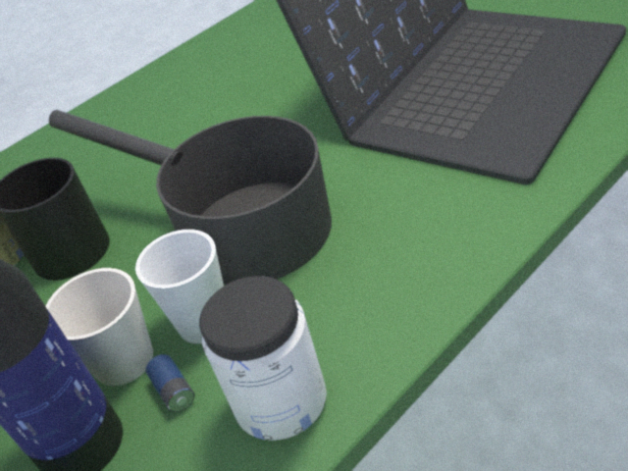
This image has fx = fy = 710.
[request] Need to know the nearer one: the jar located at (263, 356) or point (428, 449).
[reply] the jar located at (263, 356)
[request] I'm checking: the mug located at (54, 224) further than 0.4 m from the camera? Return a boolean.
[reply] true
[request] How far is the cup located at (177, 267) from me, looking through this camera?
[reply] 0.684 m
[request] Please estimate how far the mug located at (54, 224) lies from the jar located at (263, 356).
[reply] 0.341 m
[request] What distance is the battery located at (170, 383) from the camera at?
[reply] 0.619 m
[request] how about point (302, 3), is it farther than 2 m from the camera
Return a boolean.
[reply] false
